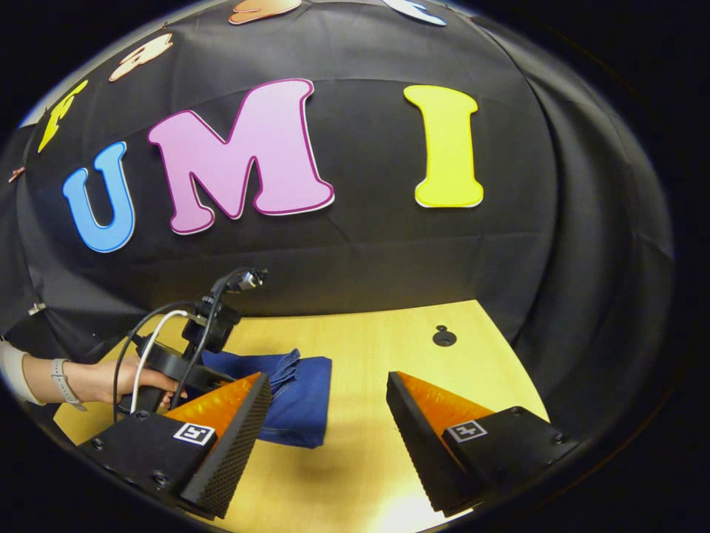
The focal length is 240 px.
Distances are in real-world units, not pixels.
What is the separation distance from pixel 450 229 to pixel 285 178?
0.349 metres

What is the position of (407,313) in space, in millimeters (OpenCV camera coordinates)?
(138, 134, 582)

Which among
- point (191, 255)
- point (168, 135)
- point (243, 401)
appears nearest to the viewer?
point (243, 401)

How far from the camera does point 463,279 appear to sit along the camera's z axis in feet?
1.769

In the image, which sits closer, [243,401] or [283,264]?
[243,401]

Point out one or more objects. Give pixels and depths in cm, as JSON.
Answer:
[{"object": "jeans", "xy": [297, 400], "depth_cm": 33.7}]

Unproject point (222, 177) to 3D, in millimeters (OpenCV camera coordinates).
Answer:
(-254, -204, 379)

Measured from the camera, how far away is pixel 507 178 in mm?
389

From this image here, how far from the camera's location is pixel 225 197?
0.403m

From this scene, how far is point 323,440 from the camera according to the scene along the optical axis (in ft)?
0.887

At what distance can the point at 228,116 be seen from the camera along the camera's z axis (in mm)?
317

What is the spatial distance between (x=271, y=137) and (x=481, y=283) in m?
0.602

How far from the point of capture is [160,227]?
0.416 metres

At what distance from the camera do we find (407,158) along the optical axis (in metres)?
0.378

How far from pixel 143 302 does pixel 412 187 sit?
37.50 inches

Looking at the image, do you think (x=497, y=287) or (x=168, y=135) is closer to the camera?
(x=168, y=135)

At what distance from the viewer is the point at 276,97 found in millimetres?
304

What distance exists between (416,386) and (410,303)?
482mm
